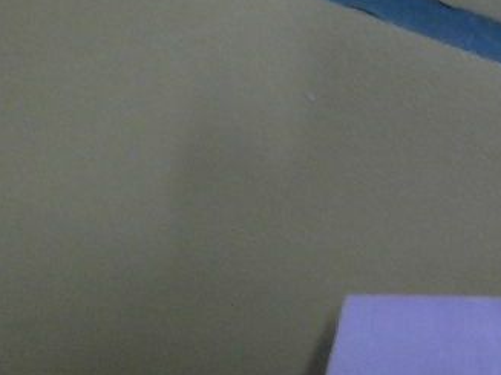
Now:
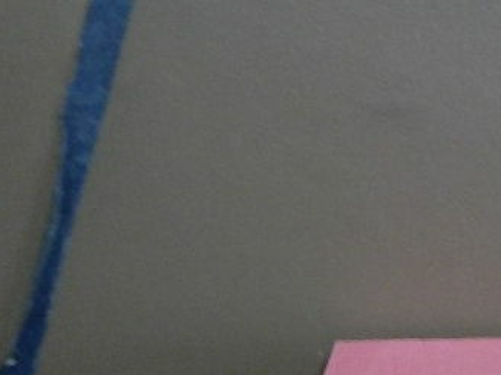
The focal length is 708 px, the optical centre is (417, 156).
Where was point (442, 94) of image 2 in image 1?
out of view
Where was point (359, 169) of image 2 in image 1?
out of view
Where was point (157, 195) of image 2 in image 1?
out of view
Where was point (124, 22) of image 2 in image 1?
out of view
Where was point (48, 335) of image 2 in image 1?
out of view
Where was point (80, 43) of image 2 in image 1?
out of view
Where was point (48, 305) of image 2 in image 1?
out of view
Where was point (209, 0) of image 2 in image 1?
out of view
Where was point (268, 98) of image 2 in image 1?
out of view
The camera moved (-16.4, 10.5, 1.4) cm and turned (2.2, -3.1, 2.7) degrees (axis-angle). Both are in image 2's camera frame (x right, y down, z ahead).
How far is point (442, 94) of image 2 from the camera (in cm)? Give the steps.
In image 1: out of view, so can't triangulate
Estimated depth ≈ 16.9 cm
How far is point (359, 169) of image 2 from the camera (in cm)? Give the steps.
In image 1: out of view, so can't triangulate
Estimated depth ≈ 16.9 cm
